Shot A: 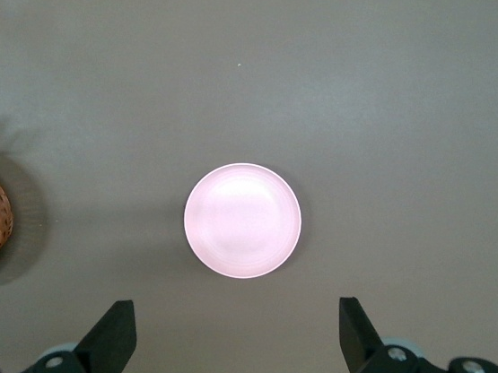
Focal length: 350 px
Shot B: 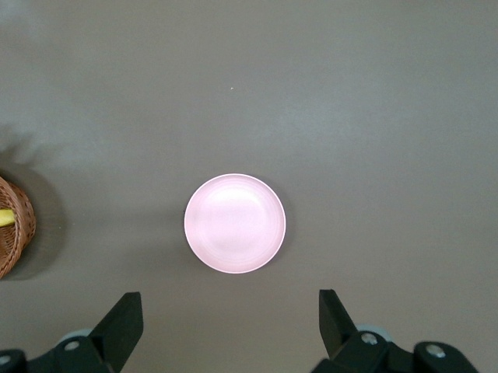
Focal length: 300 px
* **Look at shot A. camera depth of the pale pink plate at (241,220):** 600mm.
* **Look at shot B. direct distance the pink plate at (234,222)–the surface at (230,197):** 52mm.
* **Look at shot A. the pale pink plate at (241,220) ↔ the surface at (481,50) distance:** 487mm.
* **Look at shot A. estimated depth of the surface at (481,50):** 548mm.
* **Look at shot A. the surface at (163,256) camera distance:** 621mm.
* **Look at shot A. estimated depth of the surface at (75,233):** 627mm.
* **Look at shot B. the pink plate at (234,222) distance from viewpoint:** 598mm.
